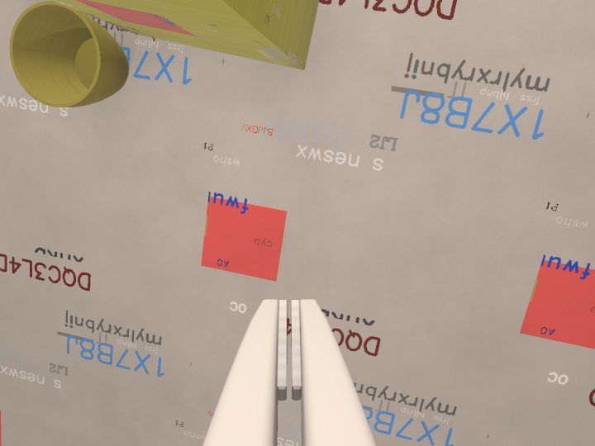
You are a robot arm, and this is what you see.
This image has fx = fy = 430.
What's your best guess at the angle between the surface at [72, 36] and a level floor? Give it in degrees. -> ~72 degrees
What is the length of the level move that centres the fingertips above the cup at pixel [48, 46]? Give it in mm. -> ~197 millimeters
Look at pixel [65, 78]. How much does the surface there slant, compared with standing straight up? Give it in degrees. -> ~17 degrees
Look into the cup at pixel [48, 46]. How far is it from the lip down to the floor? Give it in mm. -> ~46 millimeters
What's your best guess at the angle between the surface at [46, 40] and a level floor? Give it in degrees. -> ~78 degrees
